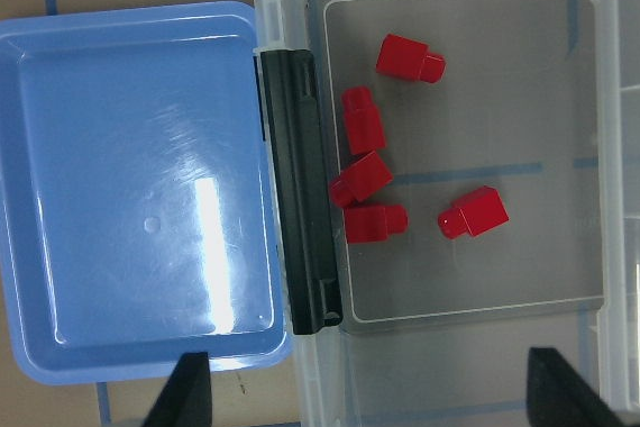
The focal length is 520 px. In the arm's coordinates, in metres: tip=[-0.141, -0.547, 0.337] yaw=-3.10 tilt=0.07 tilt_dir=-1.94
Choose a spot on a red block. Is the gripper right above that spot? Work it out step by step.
Red block: pixel (475, 211)
Where the gripper would land: (339, 251)
Offset right in the image ≈ 0.129 m
Offset up in the image ≈ 0.007 m
Image right, in the arm's axes = (cos(yaw), sin(yaw)) = (cos(-3.10), sin(-3.10)) = (-0.999, -0.042)
Image up, in the arm's axes = (-sin(yaw), cos(yaw)) = (0.042, -0.999)
Move = offset right × image right + offset up × image up = 0.129 × (-0.999, -0.042) + 0.007 × (0.042, -0.999) = (-0.129, -0.012) m
Target = tip + move = (-0.141, -0.547) + (-0.129, -0.012) = (-0.270, -0.559) m
Distance to move = √((-0.129)² + (-0.012)²) = 0.130 m
Lined up (within 0.02 m)? 0.130 ≥ 0.02, so no
